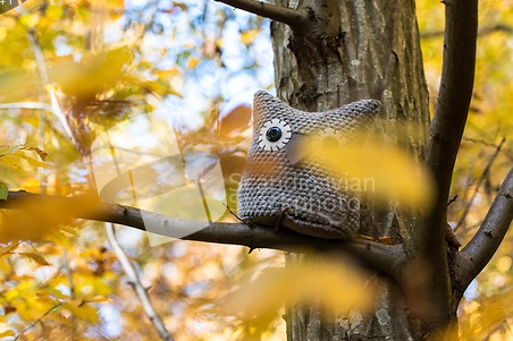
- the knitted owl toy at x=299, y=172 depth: 117.3 centimeters.
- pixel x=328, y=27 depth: 133.2 centimeters.
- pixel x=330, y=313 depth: 120.7 centimeters.
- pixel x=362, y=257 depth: 116.8 centimeters.
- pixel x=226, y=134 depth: 165.6 centimeters.
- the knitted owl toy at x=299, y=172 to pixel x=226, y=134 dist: 50.0 centimeters.
